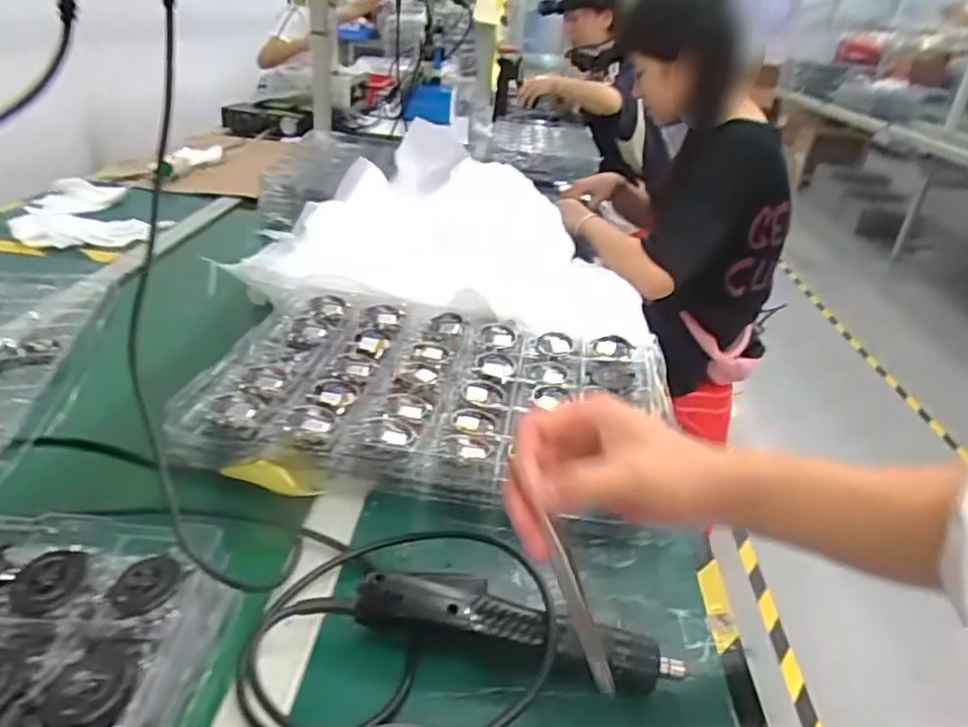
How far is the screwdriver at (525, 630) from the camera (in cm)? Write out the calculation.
Edges: (360, 586), (686, 671)
True size across the line of sight ≈ 22.5 cm
Size in pixels = √((686 - 360)² + (671 - 586)²) = 337 px
Focal length ≈ 660 px
Distance from the camera = focal length × true size / size in pixels = 660 × 22.5 / 337 = 44.1 cm
